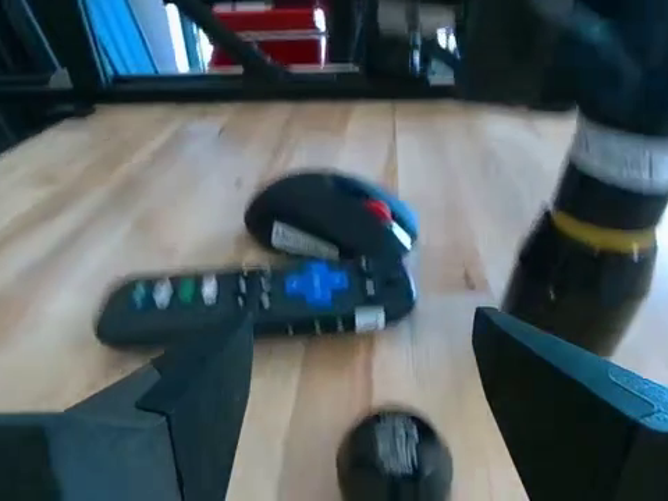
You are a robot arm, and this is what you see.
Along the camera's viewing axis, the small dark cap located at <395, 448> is 13 cm out.
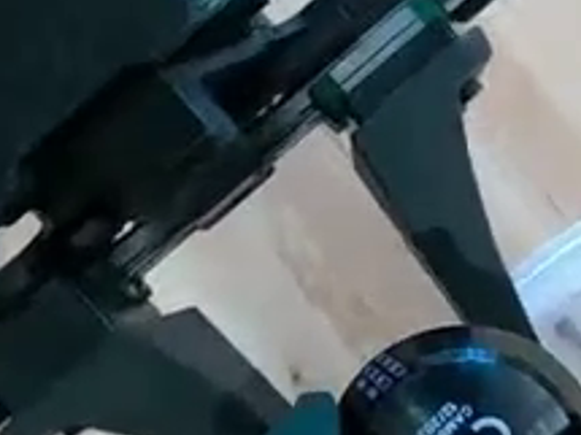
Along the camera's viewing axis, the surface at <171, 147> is 13 cm out.
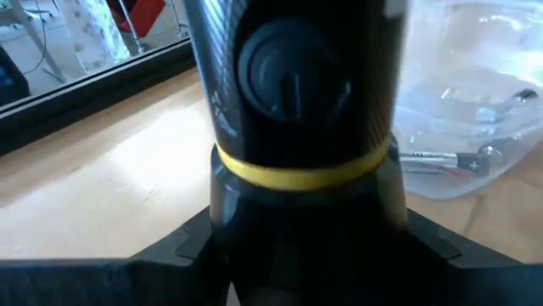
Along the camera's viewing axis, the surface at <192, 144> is 22 cm out.
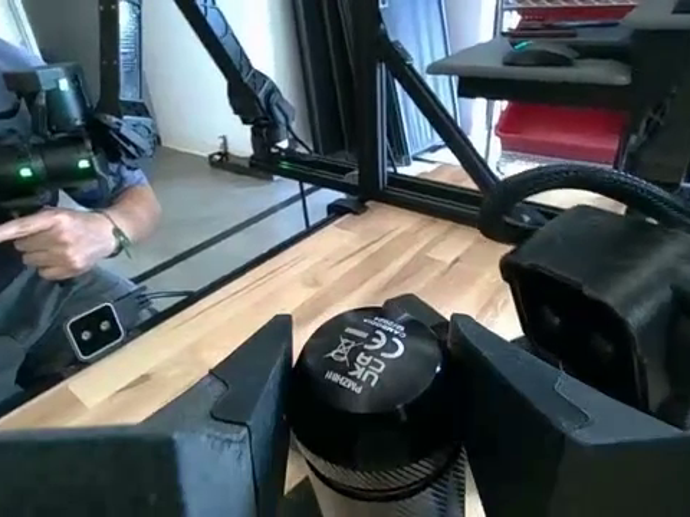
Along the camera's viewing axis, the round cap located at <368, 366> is 9 cm out.
